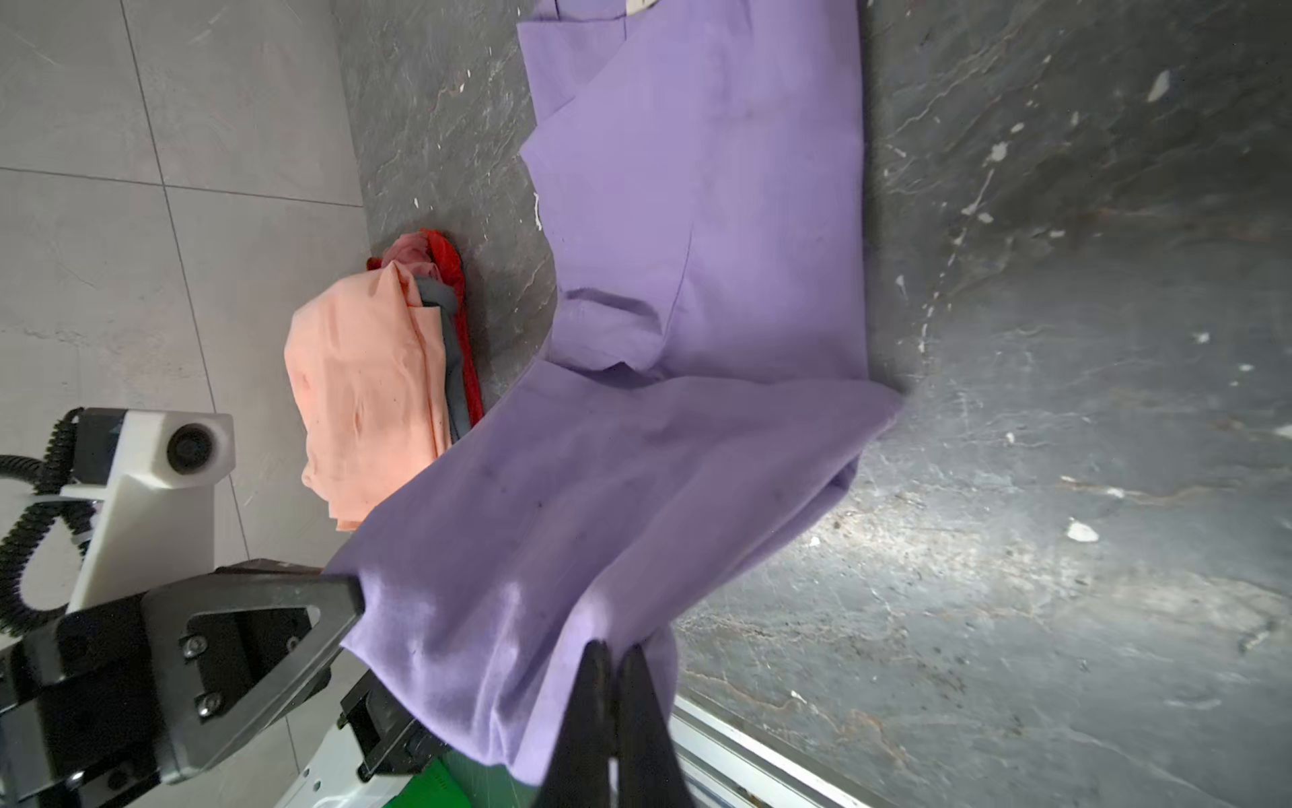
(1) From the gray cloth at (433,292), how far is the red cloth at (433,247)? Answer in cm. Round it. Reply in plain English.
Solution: As the crow flies, the gray cloth at (433,292) to the red cloth at (433,247) is 6cm.
